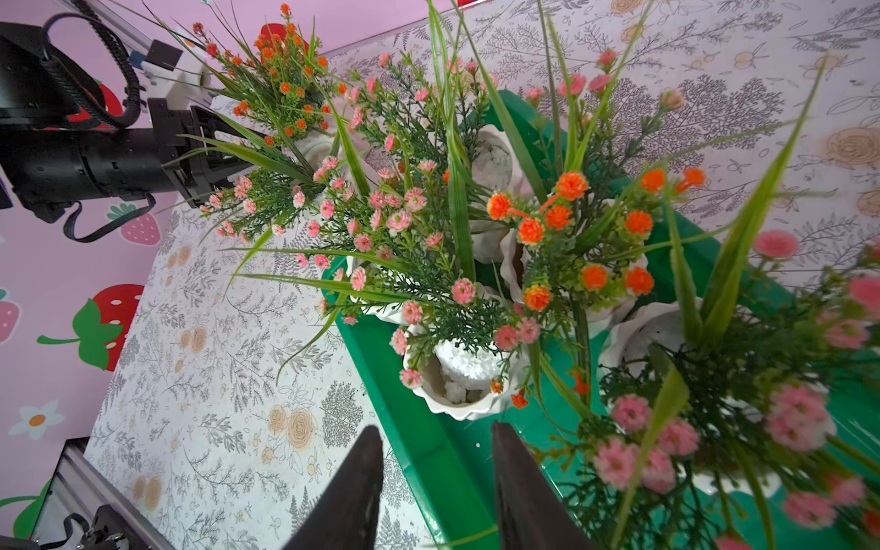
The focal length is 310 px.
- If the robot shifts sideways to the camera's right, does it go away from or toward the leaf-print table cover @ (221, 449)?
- Away from.
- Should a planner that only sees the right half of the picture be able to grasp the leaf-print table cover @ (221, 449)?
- No.
